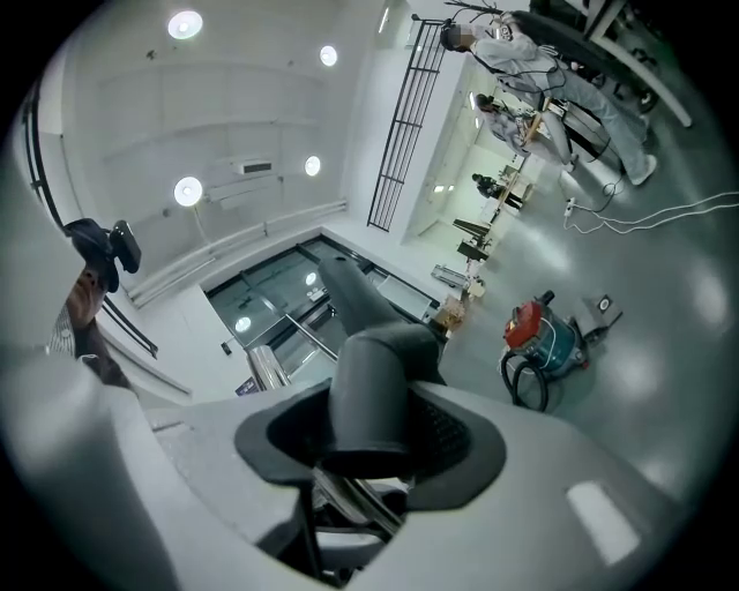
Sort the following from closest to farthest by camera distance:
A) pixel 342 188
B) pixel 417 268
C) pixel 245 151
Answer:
pixel 245 151, pixel 417 268, pixel 342 188

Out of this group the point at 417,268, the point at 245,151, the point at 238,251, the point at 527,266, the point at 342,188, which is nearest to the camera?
the point at 527,266

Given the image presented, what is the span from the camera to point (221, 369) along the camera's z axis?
1.85 meters

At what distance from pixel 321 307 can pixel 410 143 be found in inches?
179.59

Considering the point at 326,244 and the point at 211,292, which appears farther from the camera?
the point at 326,244

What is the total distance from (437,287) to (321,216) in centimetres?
409.0

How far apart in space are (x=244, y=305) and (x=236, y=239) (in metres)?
1.51

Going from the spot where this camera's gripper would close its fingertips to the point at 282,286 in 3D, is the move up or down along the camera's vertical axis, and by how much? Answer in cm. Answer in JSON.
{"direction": "up", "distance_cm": 25.1}

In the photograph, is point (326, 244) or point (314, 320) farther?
point (326, 244)

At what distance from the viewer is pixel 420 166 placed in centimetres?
372.9

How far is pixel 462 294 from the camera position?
4.10 metres

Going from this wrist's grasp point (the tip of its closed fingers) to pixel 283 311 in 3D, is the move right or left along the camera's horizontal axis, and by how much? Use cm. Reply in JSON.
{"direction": "left", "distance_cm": 167.9}

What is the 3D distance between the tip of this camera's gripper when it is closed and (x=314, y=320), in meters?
3.21

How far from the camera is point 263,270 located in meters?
3.75

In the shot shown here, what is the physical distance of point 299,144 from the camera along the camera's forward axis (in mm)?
3320

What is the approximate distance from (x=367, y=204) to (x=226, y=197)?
3910mm

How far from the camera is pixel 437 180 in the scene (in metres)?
4.59

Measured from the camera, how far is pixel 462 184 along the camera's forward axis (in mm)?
5655

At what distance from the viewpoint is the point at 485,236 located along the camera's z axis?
612.2 cm

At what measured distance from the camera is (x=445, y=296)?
401.5 centimetres

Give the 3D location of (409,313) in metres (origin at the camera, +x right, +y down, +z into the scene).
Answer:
(0.837, 0.384, 3.734)

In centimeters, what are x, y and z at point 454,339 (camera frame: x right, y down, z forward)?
(160.7, 85.1, 311.9)

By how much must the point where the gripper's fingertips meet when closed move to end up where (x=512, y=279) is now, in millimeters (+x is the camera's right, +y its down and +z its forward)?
(2098, -290, 2060)

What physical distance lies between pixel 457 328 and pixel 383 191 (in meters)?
4.21

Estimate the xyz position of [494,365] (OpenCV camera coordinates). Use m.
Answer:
(1.245, 0.700, 1.470)

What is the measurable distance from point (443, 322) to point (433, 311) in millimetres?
527

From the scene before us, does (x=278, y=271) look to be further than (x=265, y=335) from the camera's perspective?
Yes
